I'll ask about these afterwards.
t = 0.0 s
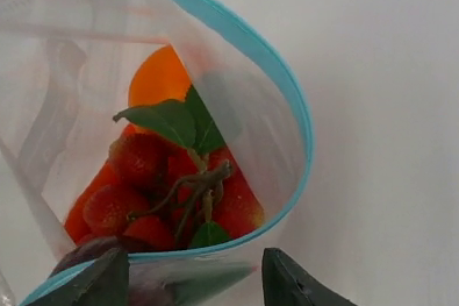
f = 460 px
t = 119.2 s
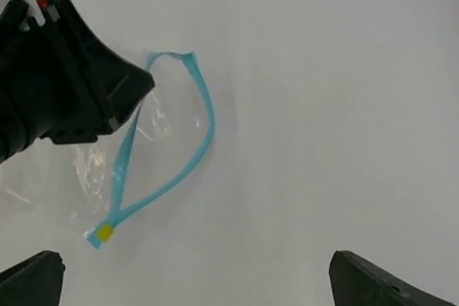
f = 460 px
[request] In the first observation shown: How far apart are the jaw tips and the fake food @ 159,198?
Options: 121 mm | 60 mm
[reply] 121 mm
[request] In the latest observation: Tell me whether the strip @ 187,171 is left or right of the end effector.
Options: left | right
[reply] left
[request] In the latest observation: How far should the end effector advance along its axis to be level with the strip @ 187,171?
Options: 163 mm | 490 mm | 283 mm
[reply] 283 mm
